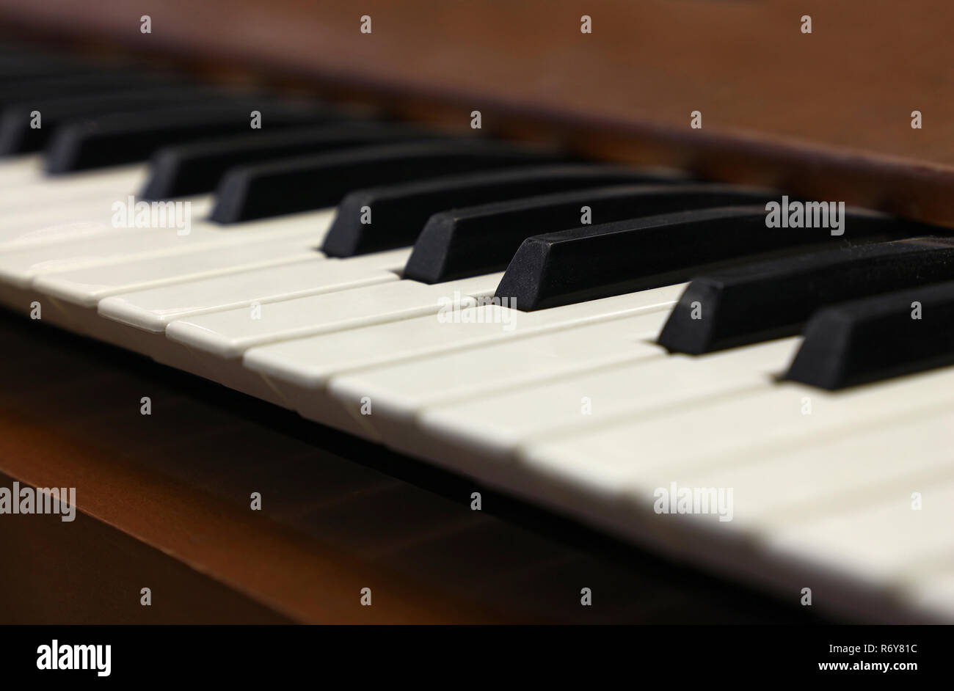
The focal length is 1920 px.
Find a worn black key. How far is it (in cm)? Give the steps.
Pixel: (665, 251)
Endpoints: (502, 279), (919, 228)
Size in pixels = sqrt((919 - 502)^2 + (279 - 228)^2) = 420 px
Physical size ≈ 7.8 cm
Depth = focal length * physical size / size in pixels = 1920 * 7.8 / 420 = 35.7 cm
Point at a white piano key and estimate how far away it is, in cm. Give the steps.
Pixel: (422, 342)
Endpoints: (250, 369), (681, 289)
Size in pixels = sqrt((681 - 250)^2 + (369 - 289)^2) = 438 px
Physical size ≈ 7.2 cm
Depth = focal length * physical size / size in pixels = 1920 * 7.2 / 438 = 31.6 cm
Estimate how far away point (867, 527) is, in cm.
24.8
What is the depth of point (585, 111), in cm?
44.9
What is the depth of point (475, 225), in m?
0.371
